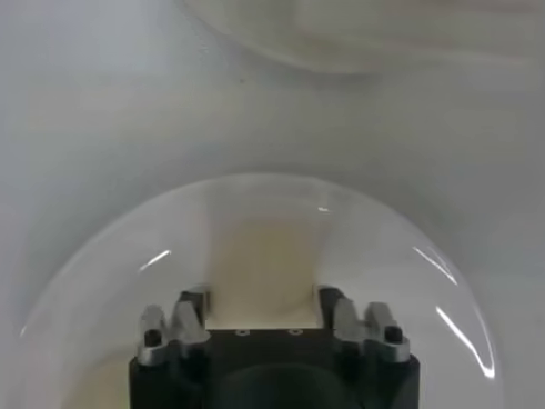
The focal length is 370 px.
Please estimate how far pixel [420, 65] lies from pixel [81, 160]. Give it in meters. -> 0.234 m
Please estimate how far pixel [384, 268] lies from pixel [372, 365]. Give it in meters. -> 0.102 m
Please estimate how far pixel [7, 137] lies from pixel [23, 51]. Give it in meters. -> 0.055 m
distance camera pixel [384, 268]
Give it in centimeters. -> 24.1 cm
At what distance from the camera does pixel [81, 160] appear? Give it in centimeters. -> 22.6 cm
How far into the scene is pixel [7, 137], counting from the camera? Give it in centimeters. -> 22.0 cm
